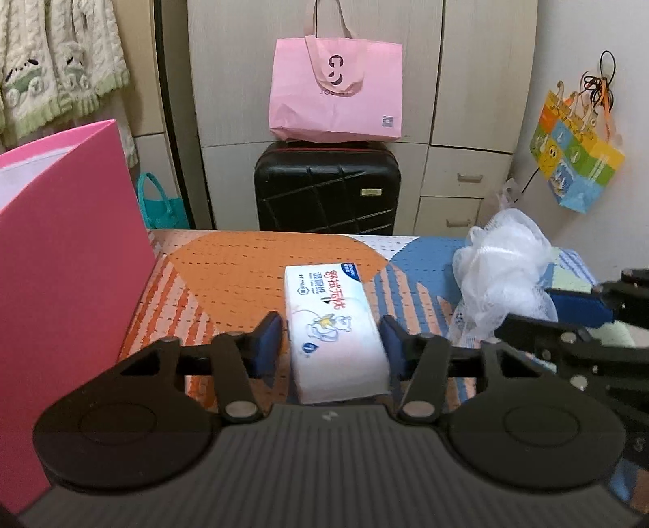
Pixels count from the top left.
In this photo, of pixel (451, 61) and pixel (487, 310), the one closer to the camera is pixel (487, 310).
The camera depth at pixel (536, 456) is 0.036 m.
In this image, the depth of pixel (231, 304) is roughly 0.177 m.
